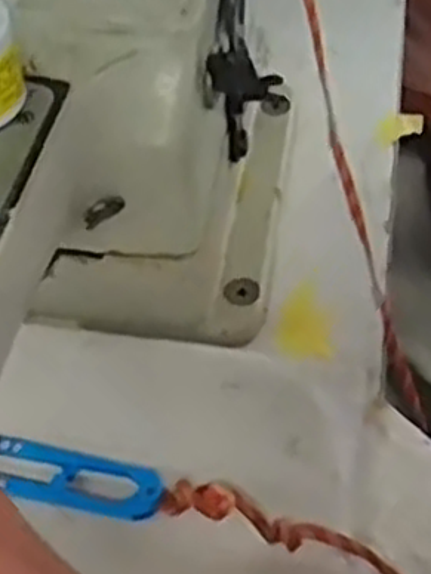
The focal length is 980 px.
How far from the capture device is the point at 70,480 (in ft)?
1.237

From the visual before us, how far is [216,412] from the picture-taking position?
0.394 meters

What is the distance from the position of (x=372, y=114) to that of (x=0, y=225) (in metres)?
0.293

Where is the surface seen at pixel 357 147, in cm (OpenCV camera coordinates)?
(7.5, -7.4, 51.3)

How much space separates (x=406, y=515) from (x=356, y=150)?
202 millimetres

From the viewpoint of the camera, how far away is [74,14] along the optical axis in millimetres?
324

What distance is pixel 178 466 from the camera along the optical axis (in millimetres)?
384

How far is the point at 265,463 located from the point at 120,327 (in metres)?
0.098

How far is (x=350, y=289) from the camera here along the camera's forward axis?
45.4 cm

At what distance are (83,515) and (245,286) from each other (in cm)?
13.0

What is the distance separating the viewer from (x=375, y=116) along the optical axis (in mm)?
523

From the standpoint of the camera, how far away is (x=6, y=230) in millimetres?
287

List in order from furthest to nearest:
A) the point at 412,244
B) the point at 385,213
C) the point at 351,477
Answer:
1. the point at 412,244
2. the point at 385,213
3. the point at 351,477

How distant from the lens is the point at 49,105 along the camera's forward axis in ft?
1.009

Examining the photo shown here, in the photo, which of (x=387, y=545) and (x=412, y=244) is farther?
(x=412, y=244)

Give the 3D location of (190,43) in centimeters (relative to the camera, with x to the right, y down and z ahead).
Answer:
(-0.9, -8.4, 33.1)

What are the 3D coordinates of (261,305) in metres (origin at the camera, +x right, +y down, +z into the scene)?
(0.021, 0.008, 0.450)

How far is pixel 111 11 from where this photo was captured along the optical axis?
1.063ft

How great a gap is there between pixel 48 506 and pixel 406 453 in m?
0.145

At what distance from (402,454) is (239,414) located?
0.070 m

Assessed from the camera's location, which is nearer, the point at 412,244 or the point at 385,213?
the point at 385,213

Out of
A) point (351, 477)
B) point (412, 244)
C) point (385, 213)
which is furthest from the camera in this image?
point (412, 244)

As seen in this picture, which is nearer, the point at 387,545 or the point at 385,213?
the point at 387,545
